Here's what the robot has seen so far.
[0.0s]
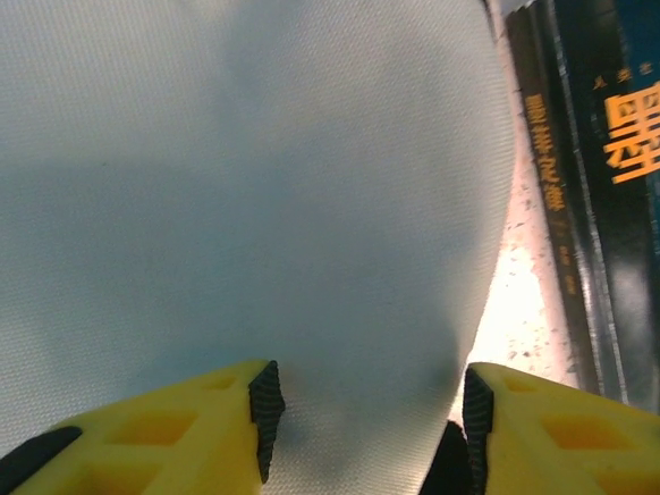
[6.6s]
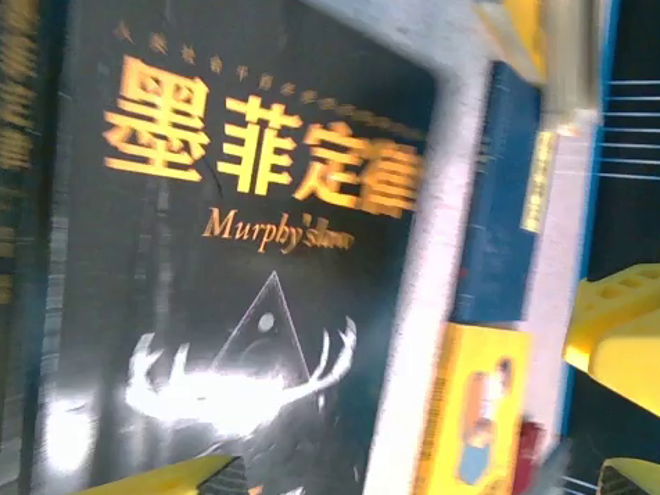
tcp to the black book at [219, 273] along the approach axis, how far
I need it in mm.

77 mm

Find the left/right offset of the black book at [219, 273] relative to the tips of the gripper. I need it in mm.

left: 60 mm

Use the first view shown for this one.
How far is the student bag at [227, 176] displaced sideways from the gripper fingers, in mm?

left: 31 mm

